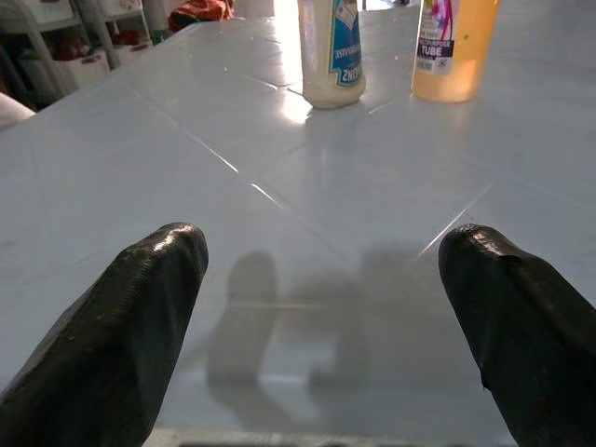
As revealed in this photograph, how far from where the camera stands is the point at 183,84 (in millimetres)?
424

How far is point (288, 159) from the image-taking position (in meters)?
0.250

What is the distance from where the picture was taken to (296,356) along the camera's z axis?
13.3 cm

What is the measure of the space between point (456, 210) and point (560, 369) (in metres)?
0.139

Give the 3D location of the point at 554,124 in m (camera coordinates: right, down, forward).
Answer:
(0.179, -0.070, 0.264)

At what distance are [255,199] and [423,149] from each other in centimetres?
11.6

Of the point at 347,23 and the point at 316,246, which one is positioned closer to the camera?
the point at 316,246

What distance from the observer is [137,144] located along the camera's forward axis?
29.5 cm

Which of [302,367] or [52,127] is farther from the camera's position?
[52,127]

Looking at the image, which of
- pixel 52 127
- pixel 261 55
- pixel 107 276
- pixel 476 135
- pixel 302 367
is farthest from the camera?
pixel 261 55

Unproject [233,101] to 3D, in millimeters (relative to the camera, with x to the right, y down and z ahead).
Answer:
(-62, -115, 358)

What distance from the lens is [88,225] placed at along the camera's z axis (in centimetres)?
20.8

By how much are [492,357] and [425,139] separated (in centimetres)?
20.6

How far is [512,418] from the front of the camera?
0.239ft

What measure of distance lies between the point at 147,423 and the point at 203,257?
44 mm

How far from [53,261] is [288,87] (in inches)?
10.64

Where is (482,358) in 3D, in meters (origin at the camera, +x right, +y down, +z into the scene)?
(0.040, 0.029, 0.082)

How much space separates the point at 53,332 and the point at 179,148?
0.782 feet

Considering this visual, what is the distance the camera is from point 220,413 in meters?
0.123

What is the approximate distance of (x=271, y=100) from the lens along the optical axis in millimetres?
350

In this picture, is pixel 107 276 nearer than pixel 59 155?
Yes

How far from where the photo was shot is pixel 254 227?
192 millimetres

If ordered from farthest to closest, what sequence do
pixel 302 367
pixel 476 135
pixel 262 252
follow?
1. pixel 476 135
2. pixel 262 252
3. pixel 302 367
